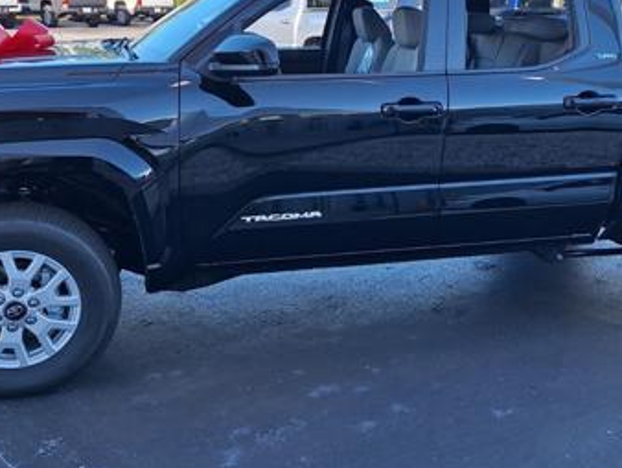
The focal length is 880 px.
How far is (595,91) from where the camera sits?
13.5 feet

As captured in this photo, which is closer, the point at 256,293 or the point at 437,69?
the point at 437,69

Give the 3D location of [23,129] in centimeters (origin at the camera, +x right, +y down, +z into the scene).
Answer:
(-112, -41, 344)

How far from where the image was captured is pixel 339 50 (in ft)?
15.7

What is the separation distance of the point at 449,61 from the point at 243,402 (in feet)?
5.72

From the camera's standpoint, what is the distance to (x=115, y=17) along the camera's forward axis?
1277 inches

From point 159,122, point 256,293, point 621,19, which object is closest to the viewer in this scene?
point 159,122

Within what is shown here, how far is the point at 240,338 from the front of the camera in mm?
4431

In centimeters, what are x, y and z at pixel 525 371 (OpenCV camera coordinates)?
(98, 62, 407)

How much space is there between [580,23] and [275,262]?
1.87m

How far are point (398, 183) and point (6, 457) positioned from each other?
6.31ft

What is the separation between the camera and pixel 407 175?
155 inches

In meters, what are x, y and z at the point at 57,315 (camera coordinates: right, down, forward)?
(-1.04, 0.33, 3.69)

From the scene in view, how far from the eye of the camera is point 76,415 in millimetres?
3638

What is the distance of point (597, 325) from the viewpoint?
4.65m

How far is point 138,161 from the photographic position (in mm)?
3584

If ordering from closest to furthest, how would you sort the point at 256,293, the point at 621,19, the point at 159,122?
1. the point at 159,122
2. the point at 621,19
3. the point at 256,293

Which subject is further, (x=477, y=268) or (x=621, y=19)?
(x=477, y=268)

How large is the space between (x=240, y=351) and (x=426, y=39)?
1.70 m

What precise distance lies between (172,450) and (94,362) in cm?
88

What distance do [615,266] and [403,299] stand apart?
160 cm

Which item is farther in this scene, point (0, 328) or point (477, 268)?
point (477, 268)

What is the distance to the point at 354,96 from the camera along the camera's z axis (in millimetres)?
3791
